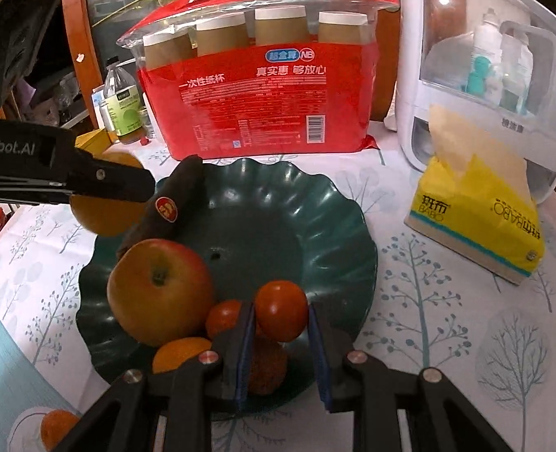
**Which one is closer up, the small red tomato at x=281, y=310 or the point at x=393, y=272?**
Pretty sure it's the small red tomato at x=281, y=310.

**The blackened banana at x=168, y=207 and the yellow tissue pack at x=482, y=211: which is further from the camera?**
The blackened banana is farther.

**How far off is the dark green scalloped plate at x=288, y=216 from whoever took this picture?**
It's about 22.5 centimeters away.

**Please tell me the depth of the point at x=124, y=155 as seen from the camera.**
It's 11.4 centimeters away.

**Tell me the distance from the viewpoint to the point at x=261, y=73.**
The point at x=261, y=73 sits about 23.7 centimeters away.

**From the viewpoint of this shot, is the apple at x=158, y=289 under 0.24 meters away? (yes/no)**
yes

